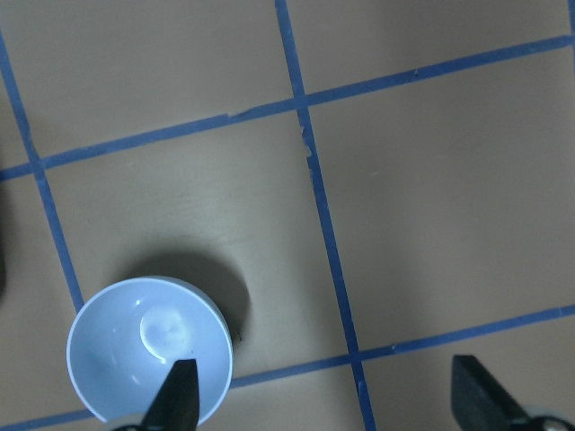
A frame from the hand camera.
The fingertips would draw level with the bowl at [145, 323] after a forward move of 21.8 cm.
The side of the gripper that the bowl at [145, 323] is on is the left.
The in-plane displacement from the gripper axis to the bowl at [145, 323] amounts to 14.6 cm to the left and 6.4 cm down.
